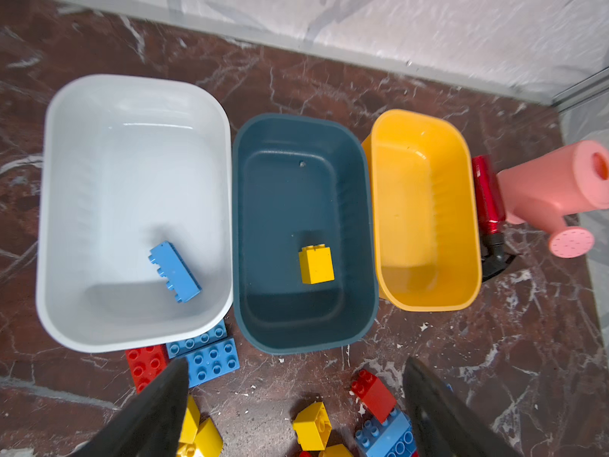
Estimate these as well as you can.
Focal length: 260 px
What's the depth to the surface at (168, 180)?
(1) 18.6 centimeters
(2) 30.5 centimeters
(2)
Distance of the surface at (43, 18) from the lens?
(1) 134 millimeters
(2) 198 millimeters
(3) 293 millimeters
(3)
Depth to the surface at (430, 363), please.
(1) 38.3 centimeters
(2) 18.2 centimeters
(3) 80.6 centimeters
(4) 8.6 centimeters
(1)
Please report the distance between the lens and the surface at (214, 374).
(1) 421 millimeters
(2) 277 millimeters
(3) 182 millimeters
(2)
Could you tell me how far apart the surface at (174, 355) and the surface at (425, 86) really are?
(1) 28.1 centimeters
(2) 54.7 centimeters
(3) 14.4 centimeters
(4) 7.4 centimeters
(2)
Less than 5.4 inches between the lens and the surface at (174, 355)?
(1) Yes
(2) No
(2)
